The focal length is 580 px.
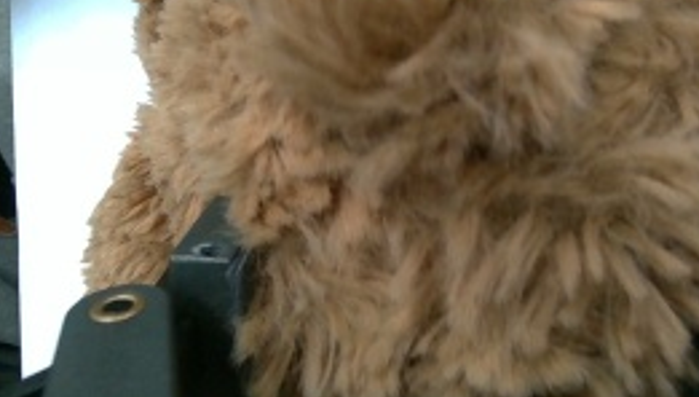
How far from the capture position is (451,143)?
6.8cm

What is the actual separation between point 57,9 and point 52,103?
0.271 feet

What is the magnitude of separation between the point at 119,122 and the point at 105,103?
1.8 cm

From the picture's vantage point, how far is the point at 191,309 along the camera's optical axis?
7.7 cm

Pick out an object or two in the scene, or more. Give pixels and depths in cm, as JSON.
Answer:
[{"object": "fur", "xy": [453, 130], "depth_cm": 6.7}]

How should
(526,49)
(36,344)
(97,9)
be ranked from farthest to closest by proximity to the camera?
(97,9), (36,344), (526,49)

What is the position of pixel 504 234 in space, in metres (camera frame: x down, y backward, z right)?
(0.004, -0.068, 0.018)

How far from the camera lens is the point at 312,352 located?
7.7 cm

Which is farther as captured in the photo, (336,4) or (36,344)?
(36,344)

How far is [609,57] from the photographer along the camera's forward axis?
0.07m

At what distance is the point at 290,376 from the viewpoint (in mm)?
80

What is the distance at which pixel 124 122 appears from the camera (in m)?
0.30

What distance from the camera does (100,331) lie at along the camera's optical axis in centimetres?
6.7

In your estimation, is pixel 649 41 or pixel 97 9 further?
pixel 97 9

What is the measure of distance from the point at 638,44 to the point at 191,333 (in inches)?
2.62

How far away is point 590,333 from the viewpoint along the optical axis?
0.223ft

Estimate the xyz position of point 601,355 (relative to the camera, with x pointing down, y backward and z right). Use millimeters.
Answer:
(19, -68, 30)
